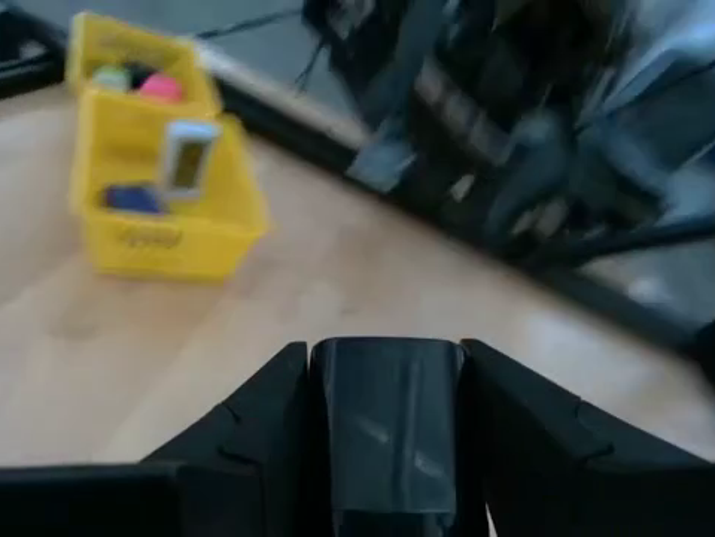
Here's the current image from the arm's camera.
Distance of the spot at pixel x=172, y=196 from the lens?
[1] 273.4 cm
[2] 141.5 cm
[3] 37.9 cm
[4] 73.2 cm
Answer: 3
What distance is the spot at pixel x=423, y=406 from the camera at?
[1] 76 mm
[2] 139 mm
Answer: 1
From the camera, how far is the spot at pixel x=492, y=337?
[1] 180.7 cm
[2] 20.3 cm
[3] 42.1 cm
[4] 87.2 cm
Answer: 3
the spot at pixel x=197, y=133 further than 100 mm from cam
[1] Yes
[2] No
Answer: 1
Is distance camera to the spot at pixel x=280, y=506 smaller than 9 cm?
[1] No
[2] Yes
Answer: 2
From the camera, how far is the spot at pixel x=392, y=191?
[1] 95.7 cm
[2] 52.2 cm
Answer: 2
